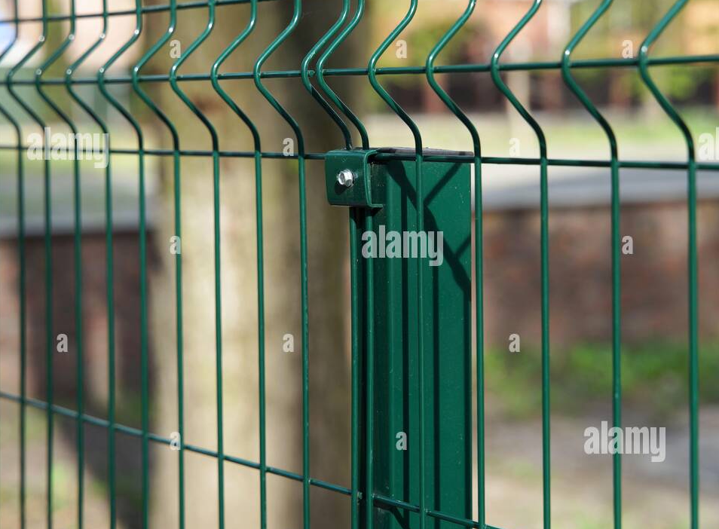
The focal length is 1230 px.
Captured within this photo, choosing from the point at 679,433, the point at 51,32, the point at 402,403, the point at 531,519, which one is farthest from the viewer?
the point at 51,32

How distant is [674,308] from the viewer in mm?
10680

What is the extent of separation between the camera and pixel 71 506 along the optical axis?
663 centimetres

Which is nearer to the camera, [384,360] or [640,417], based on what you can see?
[384,360]

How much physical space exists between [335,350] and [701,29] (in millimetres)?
24873

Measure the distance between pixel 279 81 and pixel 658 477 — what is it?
376 cm

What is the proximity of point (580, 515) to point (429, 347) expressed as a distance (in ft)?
15.2

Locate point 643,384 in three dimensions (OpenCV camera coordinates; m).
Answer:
(2.20, 0.93, 9.48)

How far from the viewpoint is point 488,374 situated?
955cm

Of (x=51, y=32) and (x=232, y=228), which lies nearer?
(x=232, y=228)

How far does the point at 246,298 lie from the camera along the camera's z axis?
4.65 m

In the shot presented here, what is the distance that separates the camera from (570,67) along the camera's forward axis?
69.5 inches

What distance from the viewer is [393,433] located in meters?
2.15

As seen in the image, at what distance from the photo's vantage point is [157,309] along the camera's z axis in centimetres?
497

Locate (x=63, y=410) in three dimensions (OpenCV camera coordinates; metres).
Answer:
(-0.72, 0.36, 3.03)

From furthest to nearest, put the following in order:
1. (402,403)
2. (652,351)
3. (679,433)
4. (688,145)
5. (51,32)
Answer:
(51,32), (652,351), (679,433), (402,403), (688,145)

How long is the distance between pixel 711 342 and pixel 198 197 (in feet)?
23.4

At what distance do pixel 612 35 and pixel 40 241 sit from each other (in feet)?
74.5

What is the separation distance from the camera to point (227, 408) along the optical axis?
4.65m

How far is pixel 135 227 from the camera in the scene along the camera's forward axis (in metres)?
9.42

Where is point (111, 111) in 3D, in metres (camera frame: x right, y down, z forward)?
(-6.02, -3.73, 30.31)

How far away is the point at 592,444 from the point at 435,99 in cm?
2919

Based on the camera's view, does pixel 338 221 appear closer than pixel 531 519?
Yes
